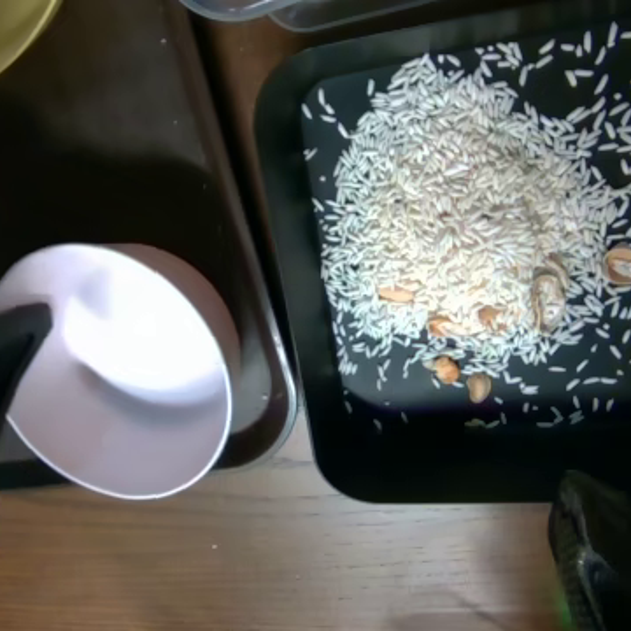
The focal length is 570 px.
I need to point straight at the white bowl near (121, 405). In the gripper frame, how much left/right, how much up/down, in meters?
0.073 m left, 0.092 m down
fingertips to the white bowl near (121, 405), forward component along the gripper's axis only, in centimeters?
About 17.2 cm
